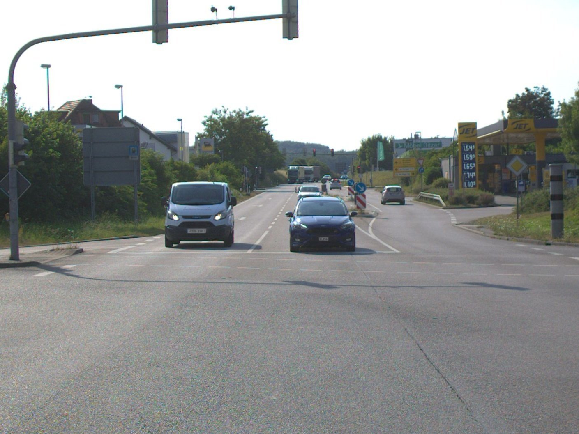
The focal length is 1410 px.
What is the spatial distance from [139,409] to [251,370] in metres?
2.42

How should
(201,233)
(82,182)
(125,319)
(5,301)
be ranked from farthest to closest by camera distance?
(82,182) → (201,233) → (5,301) → (125,319)

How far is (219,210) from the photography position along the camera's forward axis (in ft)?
136

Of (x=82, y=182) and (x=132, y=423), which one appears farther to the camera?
(x=82, y=182)

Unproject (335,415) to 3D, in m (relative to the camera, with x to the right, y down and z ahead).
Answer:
(0.33, 1.42, 10.11)

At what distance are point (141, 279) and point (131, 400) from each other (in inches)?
596

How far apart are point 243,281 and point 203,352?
11815 millimetres

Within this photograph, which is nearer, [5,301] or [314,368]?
[314,368]

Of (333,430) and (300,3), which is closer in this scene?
(333,430)

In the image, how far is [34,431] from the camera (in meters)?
9.36

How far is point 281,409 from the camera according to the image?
10.2 meters

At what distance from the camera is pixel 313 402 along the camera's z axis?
1063 centimetres

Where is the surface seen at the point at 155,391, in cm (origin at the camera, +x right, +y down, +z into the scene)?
(-107, 139, 1131)

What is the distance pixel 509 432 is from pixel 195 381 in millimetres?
3391

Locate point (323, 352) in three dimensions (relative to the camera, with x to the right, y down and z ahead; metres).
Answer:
(0.34, 1.35, 14.16)

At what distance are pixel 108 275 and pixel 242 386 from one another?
52.4ft

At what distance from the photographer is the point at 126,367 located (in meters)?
12.9

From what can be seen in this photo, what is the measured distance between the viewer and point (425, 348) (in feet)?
47.9

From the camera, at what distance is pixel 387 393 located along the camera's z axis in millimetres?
11202

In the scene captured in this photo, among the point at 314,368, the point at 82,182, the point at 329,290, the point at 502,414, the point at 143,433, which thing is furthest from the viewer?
the point at 82,182

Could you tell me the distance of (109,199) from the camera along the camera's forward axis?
68147 mm

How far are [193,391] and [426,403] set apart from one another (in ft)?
6.31

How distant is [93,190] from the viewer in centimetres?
6464
